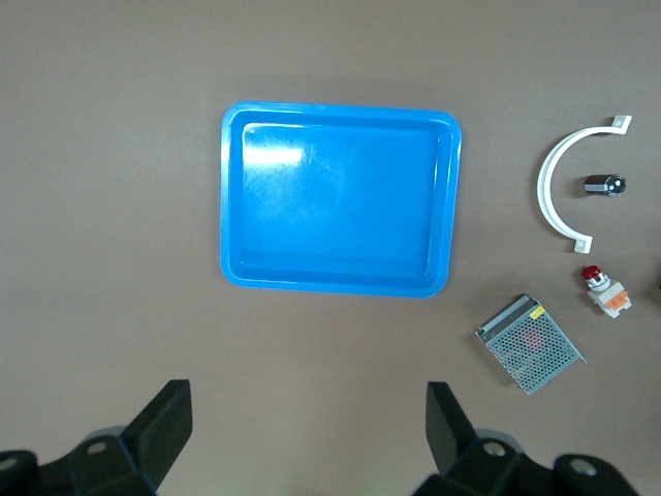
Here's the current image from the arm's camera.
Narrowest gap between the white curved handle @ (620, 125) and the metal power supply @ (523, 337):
9.1cm
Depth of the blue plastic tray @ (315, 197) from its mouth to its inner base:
2.9cm
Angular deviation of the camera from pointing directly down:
9 deg
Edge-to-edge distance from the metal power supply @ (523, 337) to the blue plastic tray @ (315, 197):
9.2cm
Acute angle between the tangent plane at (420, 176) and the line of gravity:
90 deg
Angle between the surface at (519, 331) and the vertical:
89 deg
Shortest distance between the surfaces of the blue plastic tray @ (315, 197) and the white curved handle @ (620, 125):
12.0cm
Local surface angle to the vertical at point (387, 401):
90 deg
